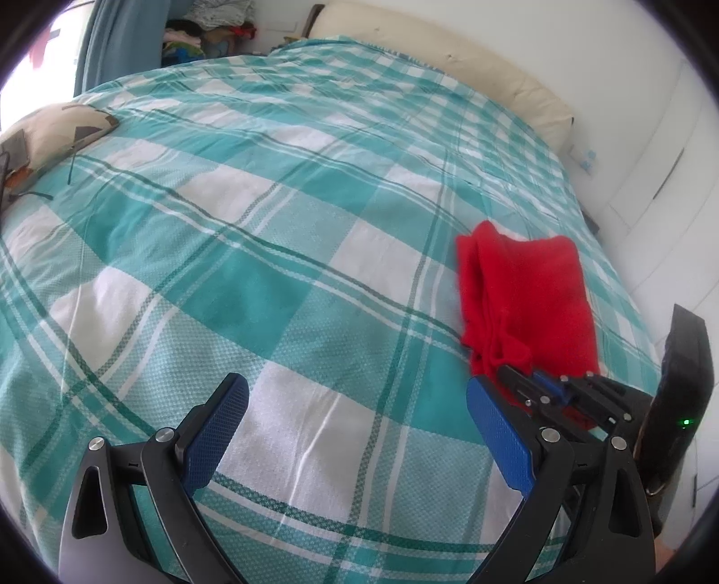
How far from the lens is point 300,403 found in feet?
0.50

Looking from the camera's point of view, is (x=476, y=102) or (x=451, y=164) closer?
(x=451, y=164)

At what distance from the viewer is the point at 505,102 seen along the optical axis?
108.3 centimetres

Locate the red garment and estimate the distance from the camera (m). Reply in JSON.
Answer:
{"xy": [526, 297], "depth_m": 0.236}

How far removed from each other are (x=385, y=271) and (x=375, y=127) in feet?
1.38

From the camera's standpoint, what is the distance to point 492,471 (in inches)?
6.16

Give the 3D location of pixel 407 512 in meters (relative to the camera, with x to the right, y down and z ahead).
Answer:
(0.030, 0.127, 0.126)

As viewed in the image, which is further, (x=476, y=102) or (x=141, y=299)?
(x=476, y=102)

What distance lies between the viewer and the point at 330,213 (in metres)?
0.27

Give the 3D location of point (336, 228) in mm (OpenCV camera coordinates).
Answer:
(-18, -66, 258)

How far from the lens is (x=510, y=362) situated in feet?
0.60

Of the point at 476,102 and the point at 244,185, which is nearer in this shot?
the point at 244,185

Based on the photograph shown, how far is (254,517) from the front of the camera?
0.10m

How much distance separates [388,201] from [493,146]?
941mm

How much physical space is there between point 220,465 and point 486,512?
0.574 ft

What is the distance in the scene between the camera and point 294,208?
25.6 cm

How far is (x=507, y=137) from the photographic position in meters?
1.03

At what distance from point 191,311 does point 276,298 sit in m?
0.06
